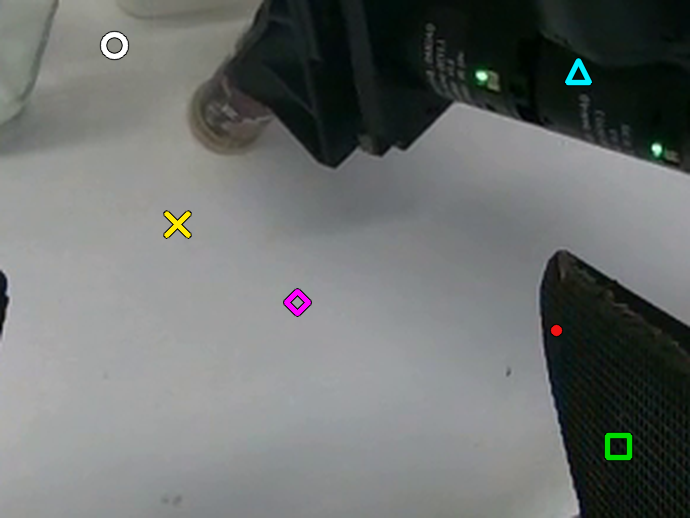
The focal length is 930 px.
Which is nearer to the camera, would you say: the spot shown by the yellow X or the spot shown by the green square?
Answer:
The spot shown by the green square
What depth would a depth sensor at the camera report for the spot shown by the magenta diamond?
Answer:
~18.5 in
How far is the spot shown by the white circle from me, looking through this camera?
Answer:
~18.0 in
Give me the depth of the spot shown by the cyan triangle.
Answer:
~10.6 in
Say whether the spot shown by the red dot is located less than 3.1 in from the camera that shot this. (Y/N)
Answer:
N
